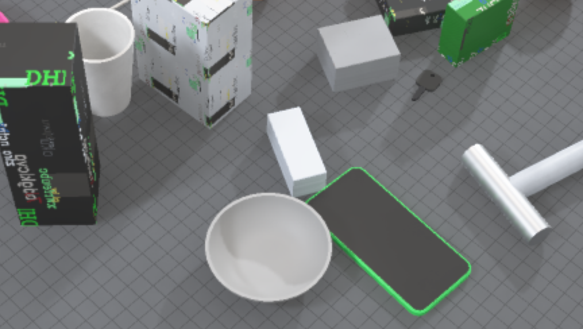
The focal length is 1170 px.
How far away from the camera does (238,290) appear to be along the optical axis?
1047 millimetres

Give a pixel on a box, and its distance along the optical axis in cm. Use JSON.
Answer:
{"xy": [478, 19], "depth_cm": 118.1}

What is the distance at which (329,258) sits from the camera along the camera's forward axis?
3.449ft

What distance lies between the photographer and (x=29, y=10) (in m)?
1.25

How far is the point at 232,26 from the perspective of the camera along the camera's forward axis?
1.08m

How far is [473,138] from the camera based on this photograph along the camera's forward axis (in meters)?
1.17

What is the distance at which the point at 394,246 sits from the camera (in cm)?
108.7

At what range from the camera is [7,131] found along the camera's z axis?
978mm

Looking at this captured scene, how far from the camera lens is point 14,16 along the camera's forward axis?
4.085 ft

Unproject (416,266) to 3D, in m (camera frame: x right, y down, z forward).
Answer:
(0.115, 0.094, 1.076)

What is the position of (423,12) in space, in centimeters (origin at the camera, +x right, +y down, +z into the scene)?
(13.9, -16.0, 123.1)

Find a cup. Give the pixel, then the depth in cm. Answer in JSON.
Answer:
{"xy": [103, 43], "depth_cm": 116.0}

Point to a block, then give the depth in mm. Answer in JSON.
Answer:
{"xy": [358, 53], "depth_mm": 1182}
